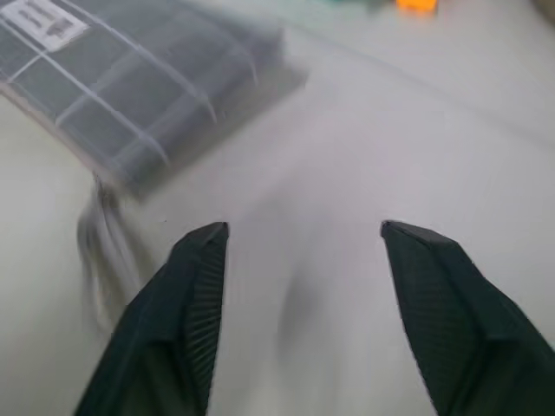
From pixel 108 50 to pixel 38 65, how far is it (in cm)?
3.7

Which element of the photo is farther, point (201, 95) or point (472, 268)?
point (201, 95)

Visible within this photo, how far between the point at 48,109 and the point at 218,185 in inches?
3.77

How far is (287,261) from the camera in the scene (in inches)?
5.38

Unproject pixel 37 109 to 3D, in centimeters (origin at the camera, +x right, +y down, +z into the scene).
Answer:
(-11.9, -5.0, 17.1)

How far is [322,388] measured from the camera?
0.112 meters

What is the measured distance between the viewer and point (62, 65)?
184 mm

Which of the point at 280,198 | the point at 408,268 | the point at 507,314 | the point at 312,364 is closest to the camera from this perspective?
the point at 507,314

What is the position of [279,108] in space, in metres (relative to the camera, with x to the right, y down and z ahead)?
(0.004, -0.058, 0.199)

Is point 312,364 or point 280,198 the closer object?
point 312,364

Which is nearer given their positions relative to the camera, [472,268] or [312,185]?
[472,268]

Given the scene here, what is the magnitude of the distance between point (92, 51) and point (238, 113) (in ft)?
0.292

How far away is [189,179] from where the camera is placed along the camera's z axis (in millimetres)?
166

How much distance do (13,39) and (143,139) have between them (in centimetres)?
10.8

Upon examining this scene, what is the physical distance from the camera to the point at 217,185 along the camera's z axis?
0.165 meters

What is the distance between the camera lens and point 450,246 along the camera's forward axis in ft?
0.247

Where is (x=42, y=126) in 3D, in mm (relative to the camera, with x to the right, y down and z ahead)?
(-119, -42, 174)

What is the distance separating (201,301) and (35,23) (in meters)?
0.220

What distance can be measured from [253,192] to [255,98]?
0.070 metres

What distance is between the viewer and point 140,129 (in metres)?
0.167

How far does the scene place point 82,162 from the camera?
0.532ft

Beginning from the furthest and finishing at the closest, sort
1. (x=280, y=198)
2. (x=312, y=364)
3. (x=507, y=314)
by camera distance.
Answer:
(x=280, y=198), (x=312, y=364), (x=507, y=314)

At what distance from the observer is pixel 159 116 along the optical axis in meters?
0.172
